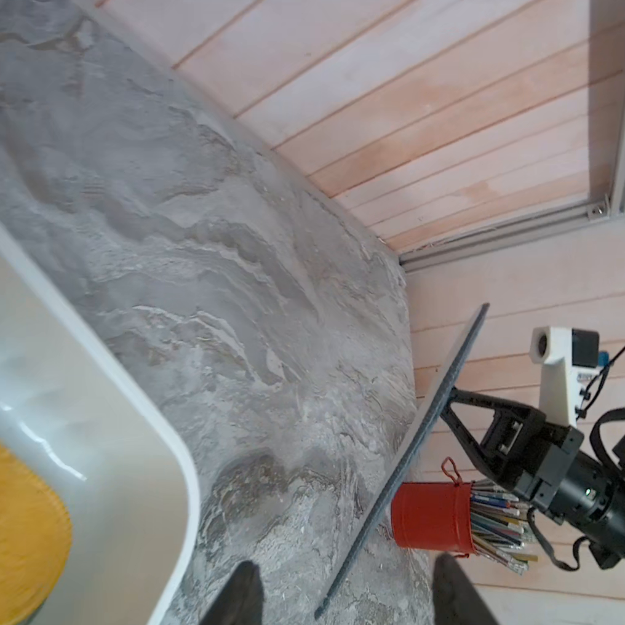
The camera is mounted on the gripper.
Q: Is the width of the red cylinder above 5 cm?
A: Yep
